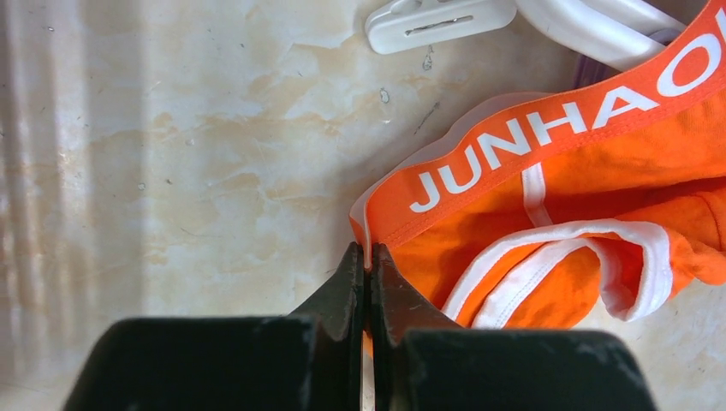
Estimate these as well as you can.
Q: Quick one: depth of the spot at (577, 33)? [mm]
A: about 109mm
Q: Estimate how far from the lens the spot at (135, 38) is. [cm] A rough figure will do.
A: about 13cm
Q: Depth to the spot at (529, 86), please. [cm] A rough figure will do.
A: about 18cm
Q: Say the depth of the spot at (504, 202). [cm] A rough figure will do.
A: about 16cm
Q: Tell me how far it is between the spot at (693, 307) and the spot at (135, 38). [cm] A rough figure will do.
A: about 36cm
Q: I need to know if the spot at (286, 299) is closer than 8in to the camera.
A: yes
